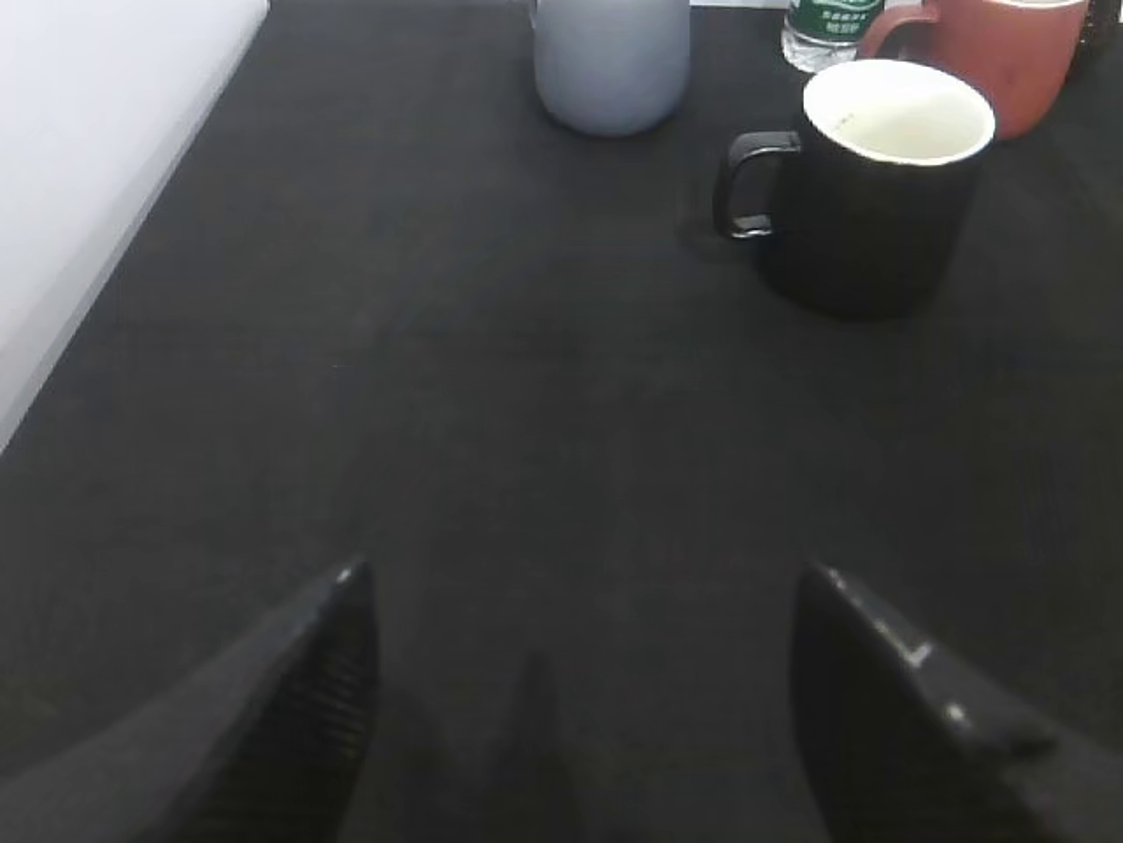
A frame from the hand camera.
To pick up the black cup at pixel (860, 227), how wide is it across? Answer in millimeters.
103 millimeters
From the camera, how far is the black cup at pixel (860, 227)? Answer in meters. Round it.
0.37 meters
